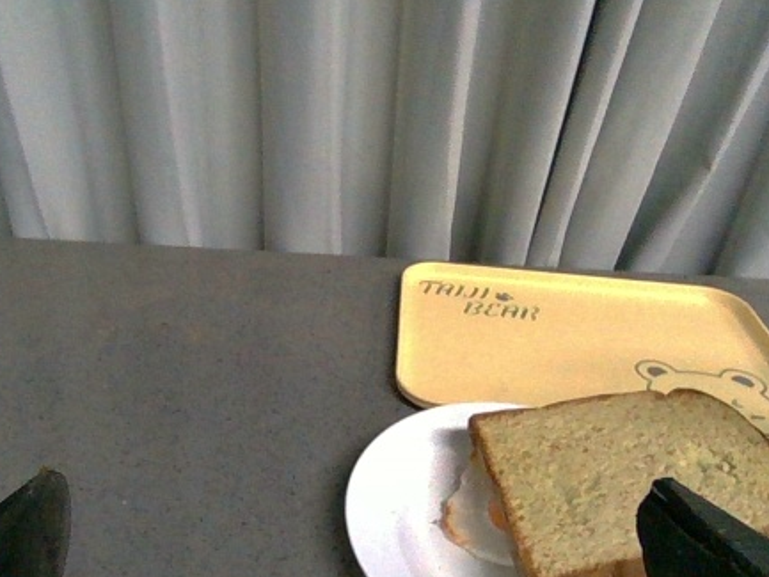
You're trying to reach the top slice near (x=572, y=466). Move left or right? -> right
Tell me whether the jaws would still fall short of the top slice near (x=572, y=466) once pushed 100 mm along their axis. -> Yep.
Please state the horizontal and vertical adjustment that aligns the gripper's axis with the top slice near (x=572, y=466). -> 142 mm right; 169 mm down.
